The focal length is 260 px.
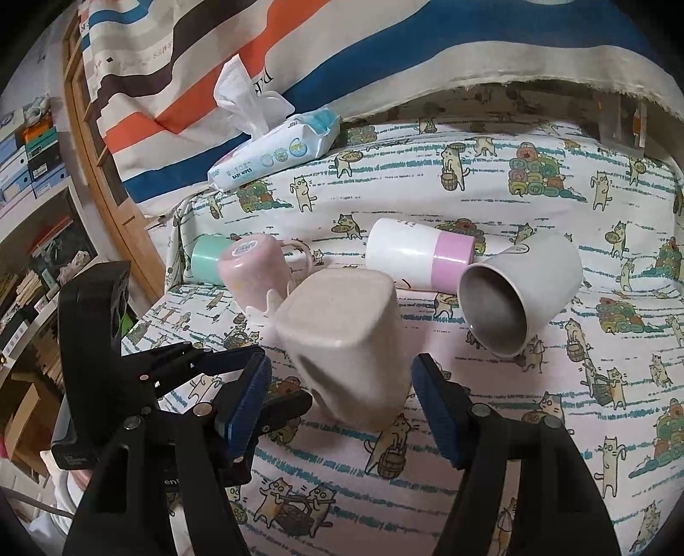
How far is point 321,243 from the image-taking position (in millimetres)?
396

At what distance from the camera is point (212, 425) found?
0.072 metres

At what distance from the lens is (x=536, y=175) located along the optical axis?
0.709 feet

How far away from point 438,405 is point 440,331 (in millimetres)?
168

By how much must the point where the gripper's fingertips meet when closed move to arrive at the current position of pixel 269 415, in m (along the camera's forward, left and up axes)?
(0.007, 0.043, -0.037)

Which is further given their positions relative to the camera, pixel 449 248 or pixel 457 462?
pixel 449 248

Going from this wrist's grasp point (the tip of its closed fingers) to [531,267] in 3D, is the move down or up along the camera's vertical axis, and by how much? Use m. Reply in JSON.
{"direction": "up", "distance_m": 0.053}

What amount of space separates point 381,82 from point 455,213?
0.206 m

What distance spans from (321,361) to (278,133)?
1.027ft

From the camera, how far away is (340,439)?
0.181m

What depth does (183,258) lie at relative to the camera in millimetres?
517

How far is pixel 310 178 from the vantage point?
330 millimetres

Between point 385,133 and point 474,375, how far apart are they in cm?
34.8

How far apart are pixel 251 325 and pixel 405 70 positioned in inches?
15.49

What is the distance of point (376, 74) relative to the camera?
0.263 metres

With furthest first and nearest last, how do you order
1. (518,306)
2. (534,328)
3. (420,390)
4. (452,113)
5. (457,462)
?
(452,113) → (518,306) → (534,328) → (420,390) → (457,462)

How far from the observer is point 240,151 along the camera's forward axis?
34.0 cm

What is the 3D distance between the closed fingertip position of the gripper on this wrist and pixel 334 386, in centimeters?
2.9

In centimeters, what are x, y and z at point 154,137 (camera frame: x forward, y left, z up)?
(33.9, 35.5, 28.7)

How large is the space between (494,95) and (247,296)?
48.3 centimetres

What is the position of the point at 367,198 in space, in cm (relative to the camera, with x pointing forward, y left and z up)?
(31.3, -3.1, 11.3)

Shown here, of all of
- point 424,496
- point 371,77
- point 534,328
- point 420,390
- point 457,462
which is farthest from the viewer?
point 371,77

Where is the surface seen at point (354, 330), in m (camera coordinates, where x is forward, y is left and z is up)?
(0.129, -0.006, -0.020)

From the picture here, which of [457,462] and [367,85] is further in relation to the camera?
[367,85]

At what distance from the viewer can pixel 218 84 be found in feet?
0.865

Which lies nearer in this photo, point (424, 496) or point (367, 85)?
point (424, 496)

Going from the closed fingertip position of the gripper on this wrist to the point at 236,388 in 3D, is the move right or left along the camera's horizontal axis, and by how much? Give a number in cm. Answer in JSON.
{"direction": "left", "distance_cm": 4.1}
